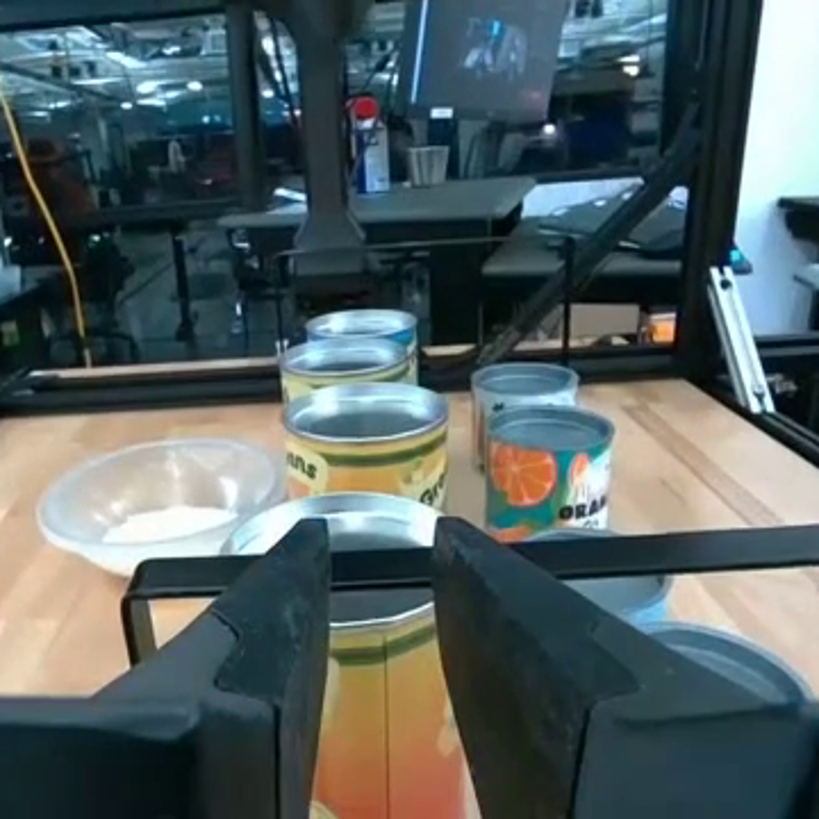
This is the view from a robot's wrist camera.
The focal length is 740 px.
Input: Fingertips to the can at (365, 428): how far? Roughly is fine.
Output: ~7 inches.
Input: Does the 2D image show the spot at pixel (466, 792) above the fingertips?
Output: No.
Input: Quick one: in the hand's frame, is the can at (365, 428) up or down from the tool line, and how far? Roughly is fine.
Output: 2 inches down.
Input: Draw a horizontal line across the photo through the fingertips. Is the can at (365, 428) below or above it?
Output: Above.
